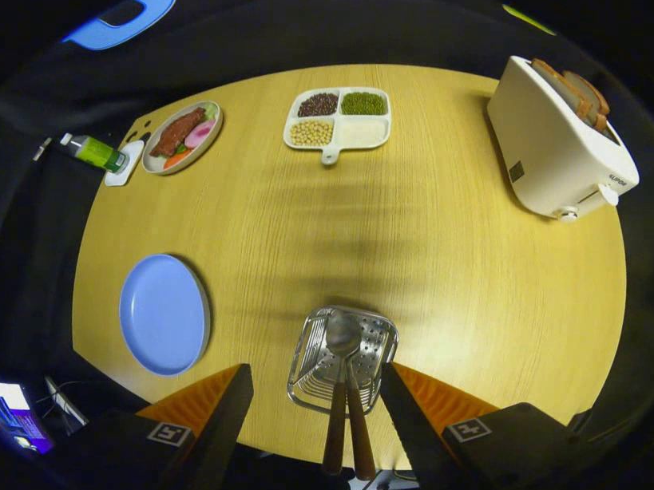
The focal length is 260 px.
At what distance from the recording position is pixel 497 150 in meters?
0.303

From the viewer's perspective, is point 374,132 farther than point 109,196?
No

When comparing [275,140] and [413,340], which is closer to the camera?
[413,340]

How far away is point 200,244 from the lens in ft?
1.202

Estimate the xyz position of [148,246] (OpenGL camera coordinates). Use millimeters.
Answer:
(-321, 6, -397)

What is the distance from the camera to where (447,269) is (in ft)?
0.911

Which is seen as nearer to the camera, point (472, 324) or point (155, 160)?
point (472, 324)

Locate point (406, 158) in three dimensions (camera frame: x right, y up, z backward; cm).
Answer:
(10.8, 13.8, -33.0)

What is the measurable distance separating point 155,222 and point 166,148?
0.594ft

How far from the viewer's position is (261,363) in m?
0.297

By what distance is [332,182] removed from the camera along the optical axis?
34.4 centimetres

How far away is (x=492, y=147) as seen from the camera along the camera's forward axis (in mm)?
306

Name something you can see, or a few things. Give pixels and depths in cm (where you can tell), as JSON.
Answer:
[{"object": "white toaster", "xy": [559, 144]}, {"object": "blue plate", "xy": [164, 314], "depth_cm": 34.1}, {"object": "counter", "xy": [439, 275], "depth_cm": 27.8}, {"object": "wire cutlery holder", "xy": [343, 359]}, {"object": "green bottle", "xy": [93, 152]}]

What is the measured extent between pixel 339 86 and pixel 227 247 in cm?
38.9

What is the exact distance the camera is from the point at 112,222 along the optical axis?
17.75 inches

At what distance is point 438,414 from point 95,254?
70.3 cm

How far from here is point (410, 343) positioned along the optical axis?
0.265 metres

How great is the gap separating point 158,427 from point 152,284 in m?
0.380
